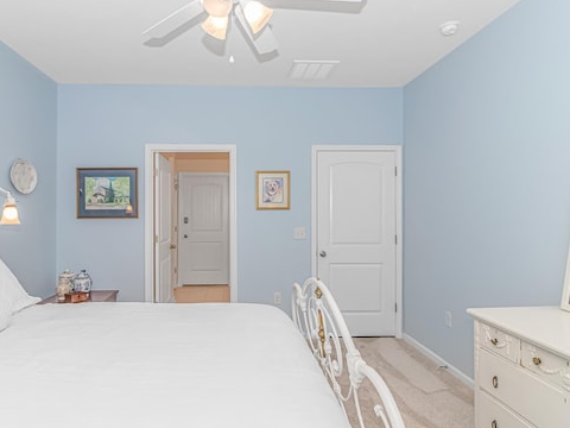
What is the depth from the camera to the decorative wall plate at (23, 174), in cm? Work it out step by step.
Opposite edges: (23, 159), (23, 194)
Physical span across the view ≈ 29.4 cm
Span in the image = 194 - 159 = 35 px
Focal length ≈ 390 px
Depth = focal length × physical span / span in the image = 390 × 29.4 / 35 = 327.6 cm
